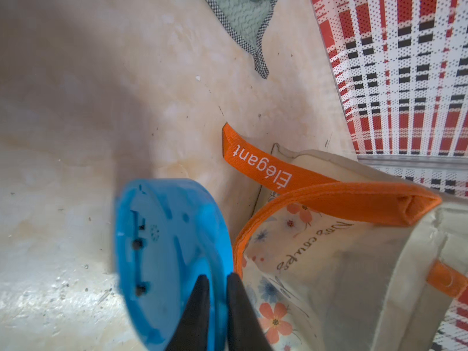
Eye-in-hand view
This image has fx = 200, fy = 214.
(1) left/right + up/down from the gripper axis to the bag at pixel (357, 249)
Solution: 4.3 in to the right, 1.2 in down
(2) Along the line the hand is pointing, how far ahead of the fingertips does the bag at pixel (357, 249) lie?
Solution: about 2.0 in
